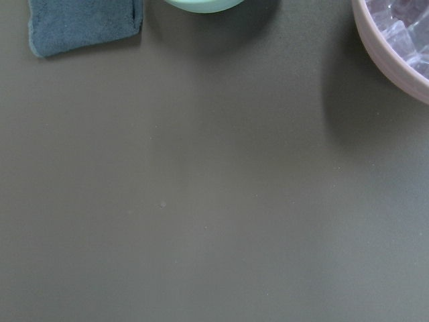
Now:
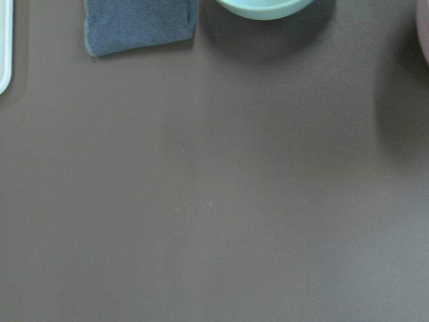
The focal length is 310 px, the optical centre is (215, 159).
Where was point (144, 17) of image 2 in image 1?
[89, 15]
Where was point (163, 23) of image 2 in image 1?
[108, 20]
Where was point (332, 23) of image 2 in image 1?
[278, 14]
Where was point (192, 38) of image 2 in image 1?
[138, 34]
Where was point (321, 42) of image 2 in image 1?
[267, 34]
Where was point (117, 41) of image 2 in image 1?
[62, 41]
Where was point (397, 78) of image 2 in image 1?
[344, 68]
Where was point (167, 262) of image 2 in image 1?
[123, 265]
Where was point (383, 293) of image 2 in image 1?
[337, 285]
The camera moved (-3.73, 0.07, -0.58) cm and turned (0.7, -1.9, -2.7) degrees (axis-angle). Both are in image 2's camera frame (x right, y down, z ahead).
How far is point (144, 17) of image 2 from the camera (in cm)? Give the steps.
In image 1: (89, 15)
Lens distortion: small
Corrected for the turn = (89, 15) rotated by (-0.7, 1.9, 2.7) degrees = (108, 16)
Parallax in x = 108 - 144 = -36 px
Pixels from centre = 108 - 215 = -107 px
Depth = (focal length · move right - pixels from centre · move ahead) / parallax = (310 · (-3.73) - (-107) · (-0.58)) / (-36) = (-1156.3 - 62.06) / (-36) = -1218.36 / (-36) = 33.8 cm
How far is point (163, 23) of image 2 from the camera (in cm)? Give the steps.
In image 1: (108, 20)
Lens distortion: small
Corrected for the turn = (108, 20) rotated by (-0.7, 1.9, 2.7) degrees = (126, 21)
Parallax in x = 126 - 163 = -37 px
Pixels from centre = 126 - 215 = -89 px
Depth = (focal length · move right - pixels from centre · move ahead) / parallax = (310 · (-3.73) - (-89) · (-0.58)) / (-37) = (-1156.3 - 51.62) / (-37) = -1207.92 / (-37) = 32.6 cm
